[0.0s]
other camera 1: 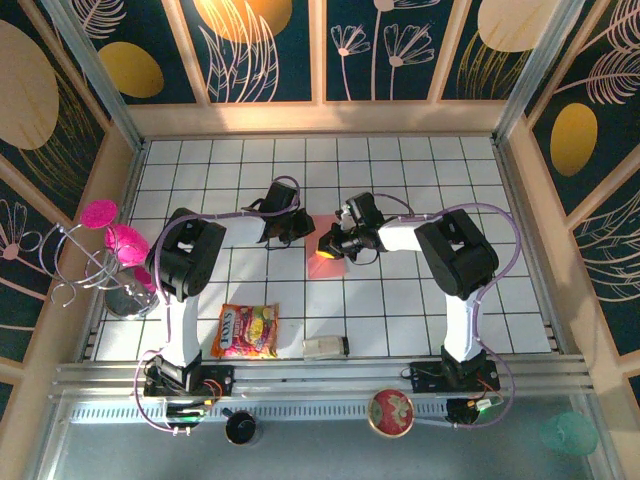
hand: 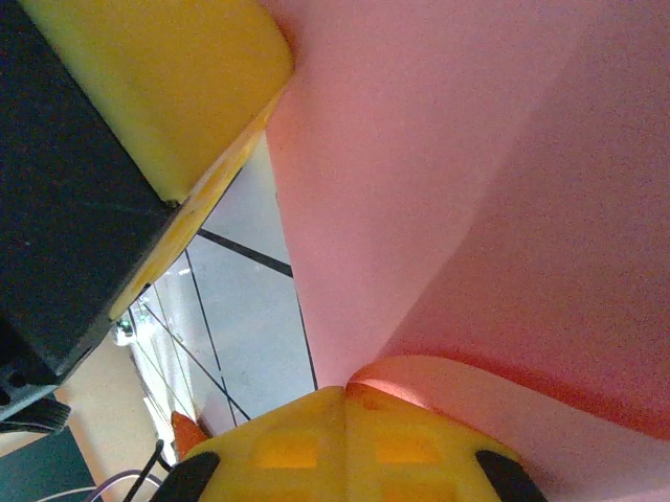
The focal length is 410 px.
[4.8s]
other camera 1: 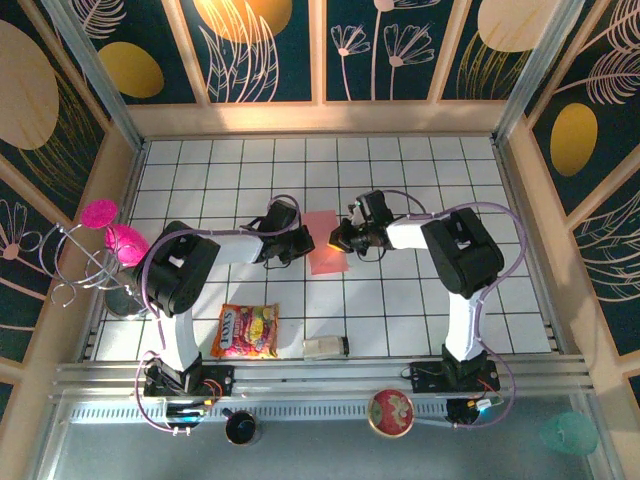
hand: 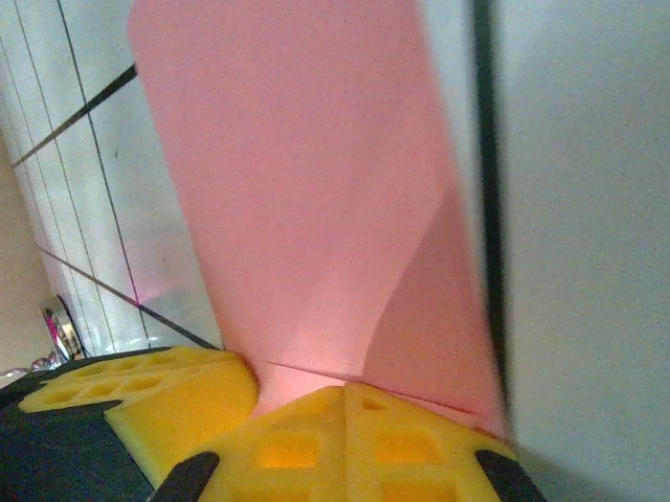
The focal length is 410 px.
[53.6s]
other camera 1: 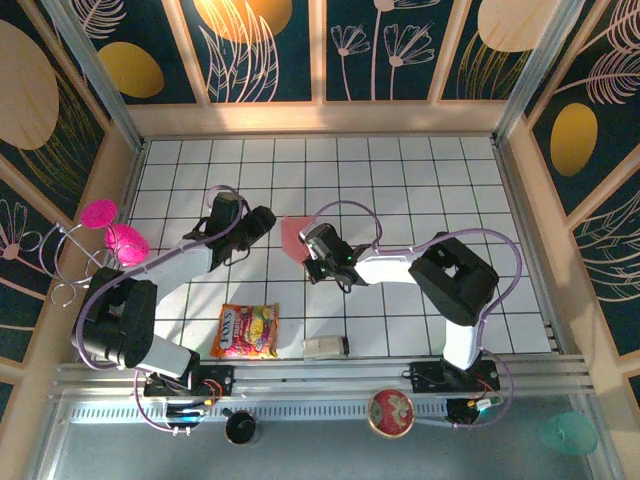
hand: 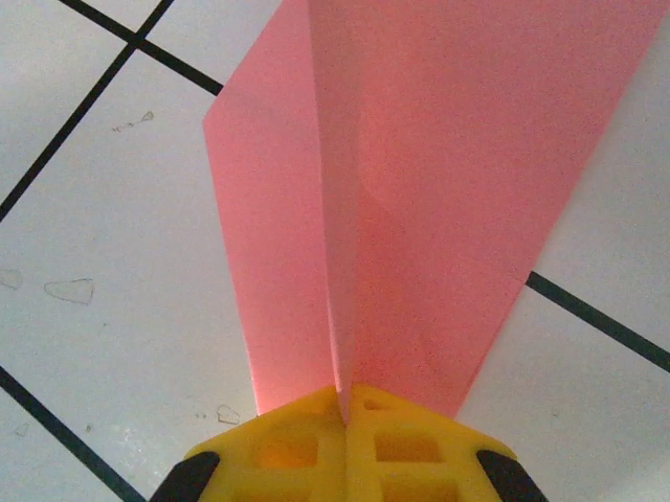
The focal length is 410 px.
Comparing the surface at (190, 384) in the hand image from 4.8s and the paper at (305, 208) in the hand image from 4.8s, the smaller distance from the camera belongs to the paper at (305, 208) in the hand image from 4.8s.
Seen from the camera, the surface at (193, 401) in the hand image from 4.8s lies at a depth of 114 mm.
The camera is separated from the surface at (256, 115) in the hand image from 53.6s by 117 mm.
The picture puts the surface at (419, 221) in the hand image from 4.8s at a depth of 68 mm.
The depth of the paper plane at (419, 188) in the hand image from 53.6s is 105 mm.
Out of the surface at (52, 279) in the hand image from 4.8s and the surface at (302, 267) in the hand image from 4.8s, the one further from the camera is the surface at (52, 279) in the hand image from 4.8s.
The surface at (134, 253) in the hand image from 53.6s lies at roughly 114 mm from the camera.
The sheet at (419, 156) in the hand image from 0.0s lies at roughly 68 mm from the camera.
